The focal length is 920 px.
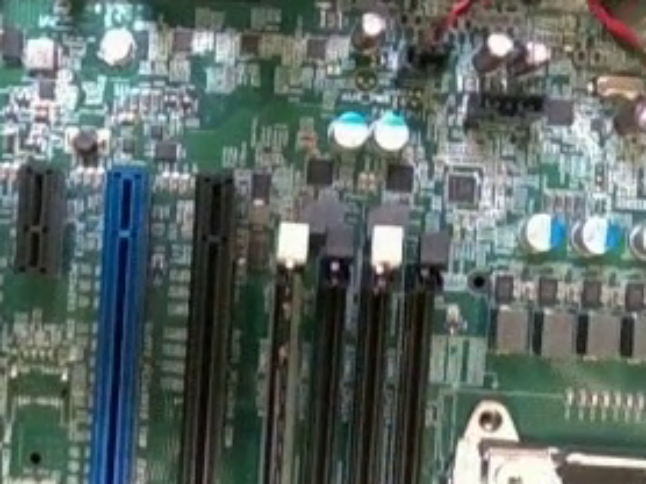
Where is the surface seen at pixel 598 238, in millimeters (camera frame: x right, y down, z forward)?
(62, -1, 216)

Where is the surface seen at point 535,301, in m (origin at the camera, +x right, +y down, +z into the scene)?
(0.049, 0.014, 0.222)

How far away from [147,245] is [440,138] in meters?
0.07

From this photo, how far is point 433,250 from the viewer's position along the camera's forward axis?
7.93 inches

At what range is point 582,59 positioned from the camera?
0.737 ft

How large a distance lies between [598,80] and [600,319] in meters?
0.06

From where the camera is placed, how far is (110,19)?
0.710 ft

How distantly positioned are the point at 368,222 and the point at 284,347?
1.37 inches

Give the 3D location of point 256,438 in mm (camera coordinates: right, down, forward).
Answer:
(-16, 47, 216)

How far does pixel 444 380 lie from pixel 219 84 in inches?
3.46

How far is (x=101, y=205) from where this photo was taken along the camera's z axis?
215mm

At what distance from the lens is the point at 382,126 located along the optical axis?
8.34 inches

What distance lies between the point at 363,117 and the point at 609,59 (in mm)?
59

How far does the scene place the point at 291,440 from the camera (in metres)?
0.21

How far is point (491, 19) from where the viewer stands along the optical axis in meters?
0.22

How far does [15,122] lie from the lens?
21.4 cm

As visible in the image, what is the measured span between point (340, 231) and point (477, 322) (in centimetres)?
4.4

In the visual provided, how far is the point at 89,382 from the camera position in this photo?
0.21m
